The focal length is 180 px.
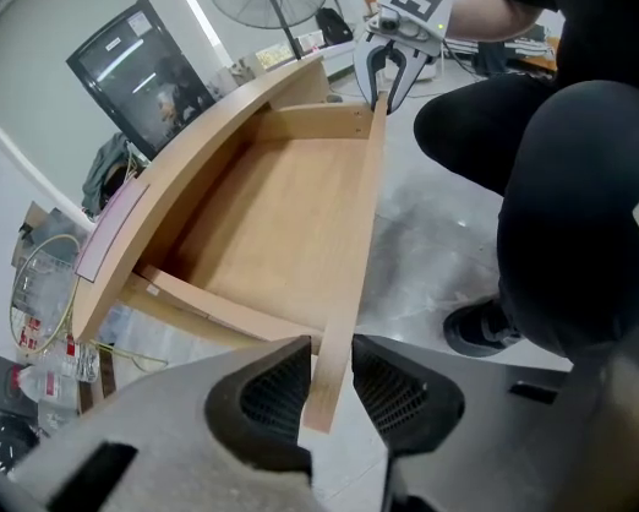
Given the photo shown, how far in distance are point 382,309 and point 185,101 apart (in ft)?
6.365

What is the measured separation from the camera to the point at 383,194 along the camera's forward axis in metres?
0.636

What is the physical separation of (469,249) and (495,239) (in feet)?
0.335

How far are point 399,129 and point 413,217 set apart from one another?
1.989 ft

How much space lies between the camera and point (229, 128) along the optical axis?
200 mm

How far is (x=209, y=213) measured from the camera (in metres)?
0.265

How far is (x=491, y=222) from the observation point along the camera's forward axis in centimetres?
44.7

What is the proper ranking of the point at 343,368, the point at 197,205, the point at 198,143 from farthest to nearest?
the point at 197,205 → the point at 198,143 → the point at 343,368

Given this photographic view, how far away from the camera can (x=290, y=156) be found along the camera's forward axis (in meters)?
0.293

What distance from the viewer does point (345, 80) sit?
61.37 inches

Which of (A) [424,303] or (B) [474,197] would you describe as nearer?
(A) [424,303]

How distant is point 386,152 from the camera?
738mm

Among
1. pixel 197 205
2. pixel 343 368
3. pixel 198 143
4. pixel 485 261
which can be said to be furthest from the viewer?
pixel 485 261

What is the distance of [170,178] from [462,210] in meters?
0.725

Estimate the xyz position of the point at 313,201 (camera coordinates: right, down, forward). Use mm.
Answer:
(-8, -73, 239)

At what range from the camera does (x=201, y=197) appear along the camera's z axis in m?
0.294

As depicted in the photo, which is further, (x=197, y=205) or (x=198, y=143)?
(x=197, y=205)

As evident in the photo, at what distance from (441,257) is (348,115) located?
0.442 m

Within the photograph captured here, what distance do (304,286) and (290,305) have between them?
24mm

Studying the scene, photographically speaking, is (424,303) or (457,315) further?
(424,303)

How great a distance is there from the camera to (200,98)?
3.367 ft

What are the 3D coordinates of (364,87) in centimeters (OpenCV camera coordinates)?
(6.0, -23.4, 19.4)

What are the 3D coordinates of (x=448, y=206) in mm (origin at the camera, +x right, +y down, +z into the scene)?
(434, -164, 525)
